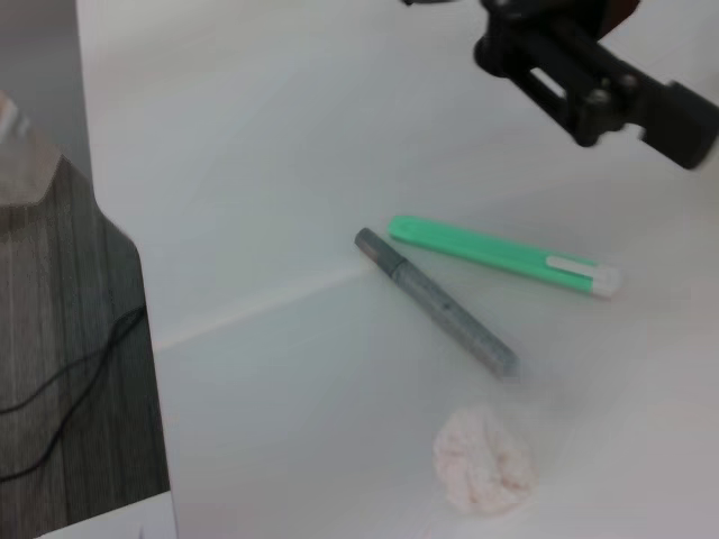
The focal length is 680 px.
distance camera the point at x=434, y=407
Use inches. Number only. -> 13.3
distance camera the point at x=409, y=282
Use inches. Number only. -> 14.2
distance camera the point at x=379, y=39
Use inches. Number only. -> 18.3
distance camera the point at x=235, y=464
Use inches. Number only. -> 13.6
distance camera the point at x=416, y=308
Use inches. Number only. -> 14.4
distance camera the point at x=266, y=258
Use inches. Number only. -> 15.7
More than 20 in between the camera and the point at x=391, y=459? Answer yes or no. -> no
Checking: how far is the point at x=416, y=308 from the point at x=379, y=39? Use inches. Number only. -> 8.0
